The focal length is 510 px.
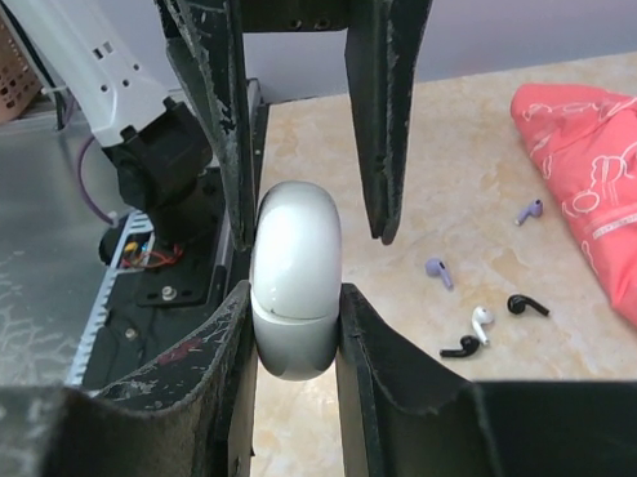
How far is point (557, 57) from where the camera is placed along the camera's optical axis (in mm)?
723

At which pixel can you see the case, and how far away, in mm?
(295, 279), 112 mm

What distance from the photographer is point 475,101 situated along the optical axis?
630 millimetres

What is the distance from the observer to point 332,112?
66.6 centimetres

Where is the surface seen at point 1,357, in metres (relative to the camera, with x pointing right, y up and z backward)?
(-0.299, -0.113, -0.474)

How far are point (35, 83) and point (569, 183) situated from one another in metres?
0.813

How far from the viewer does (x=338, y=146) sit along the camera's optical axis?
61.6cm

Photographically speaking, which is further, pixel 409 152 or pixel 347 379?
pixel 409 152

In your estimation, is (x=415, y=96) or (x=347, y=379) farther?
(x=415, y=96)

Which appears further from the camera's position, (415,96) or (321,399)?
(415,96)

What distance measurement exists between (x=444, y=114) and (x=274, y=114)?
228mm

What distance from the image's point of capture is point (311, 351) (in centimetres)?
11.4

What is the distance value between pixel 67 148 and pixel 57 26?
369 millimetres

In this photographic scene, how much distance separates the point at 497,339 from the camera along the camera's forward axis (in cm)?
40.9

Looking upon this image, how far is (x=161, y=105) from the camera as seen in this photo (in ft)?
1.430

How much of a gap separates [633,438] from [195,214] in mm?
509

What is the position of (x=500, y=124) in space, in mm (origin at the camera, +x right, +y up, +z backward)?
(214, 134, -590)

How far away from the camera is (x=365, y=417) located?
0.068 m
